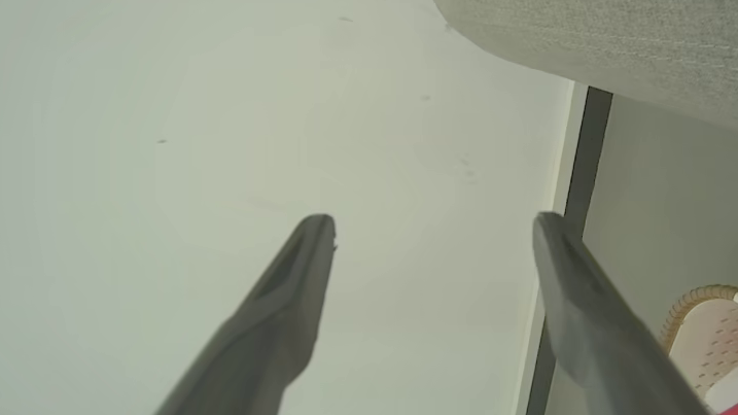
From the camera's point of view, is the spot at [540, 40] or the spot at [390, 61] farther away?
the spot at [390, 61]
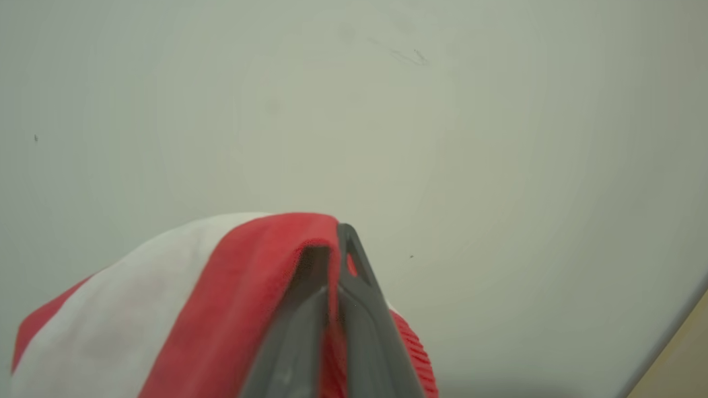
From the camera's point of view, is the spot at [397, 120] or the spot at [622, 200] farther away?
the spot at [622, 200]
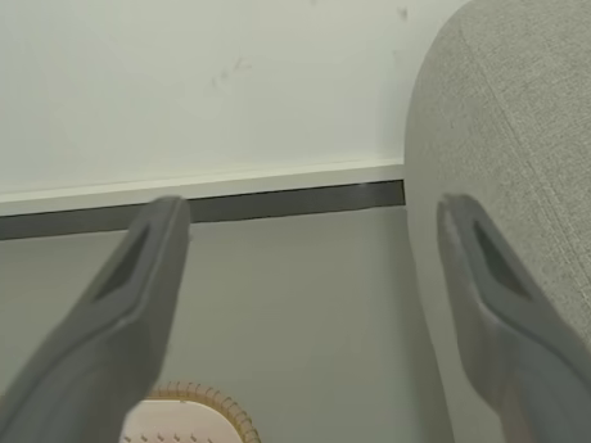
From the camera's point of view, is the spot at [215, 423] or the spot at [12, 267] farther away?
the spot at [12, 267]
